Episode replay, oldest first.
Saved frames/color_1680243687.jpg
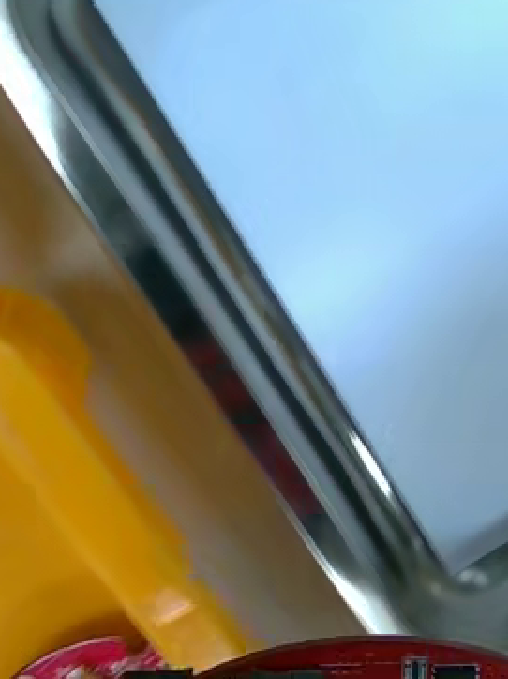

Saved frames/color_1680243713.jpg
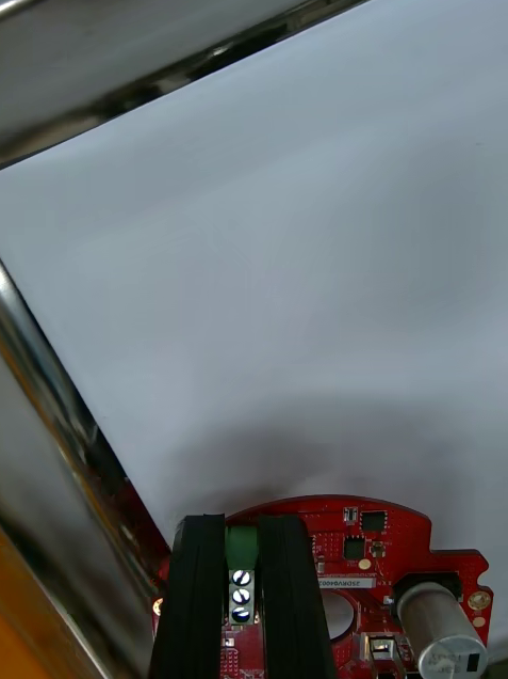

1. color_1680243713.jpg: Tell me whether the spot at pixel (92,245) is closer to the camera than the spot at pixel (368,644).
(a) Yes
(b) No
(a) Yes
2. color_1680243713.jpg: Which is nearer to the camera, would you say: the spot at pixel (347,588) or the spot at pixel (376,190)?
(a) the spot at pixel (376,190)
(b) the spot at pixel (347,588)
(a) the spot at pixel (376,190)
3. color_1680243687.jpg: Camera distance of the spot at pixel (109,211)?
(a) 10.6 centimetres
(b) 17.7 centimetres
(b) 17.7 centimetres
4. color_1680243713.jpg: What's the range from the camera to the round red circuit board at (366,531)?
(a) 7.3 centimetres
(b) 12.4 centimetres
(b) 12.4 centimetres
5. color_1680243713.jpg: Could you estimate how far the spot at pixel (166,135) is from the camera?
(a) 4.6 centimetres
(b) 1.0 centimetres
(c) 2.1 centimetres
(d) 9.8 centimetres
(d) 9.8 centimetres
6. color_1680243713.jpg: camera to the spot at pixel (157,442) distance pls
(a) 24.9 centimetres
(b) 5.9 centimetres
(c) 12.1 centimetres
(c) 12.1 centimetres
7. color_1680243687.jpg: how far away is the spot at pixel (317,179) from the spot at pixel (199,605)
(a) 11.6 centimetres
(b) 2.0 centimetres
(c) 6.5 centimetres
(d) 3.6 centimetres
(a) 11.6 centimetres
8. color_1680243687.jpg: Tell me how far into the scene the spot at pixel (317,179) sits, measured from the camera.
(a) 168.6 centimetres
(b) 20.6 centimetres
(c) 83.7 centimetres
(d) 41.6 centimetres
(b) 20.6 centimetres
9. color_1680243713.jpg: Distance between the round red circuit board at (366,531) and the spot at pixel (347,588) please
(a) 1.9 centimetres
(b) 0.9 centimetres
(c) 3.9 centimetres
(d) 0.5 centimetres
(a) 1.9 centimetres
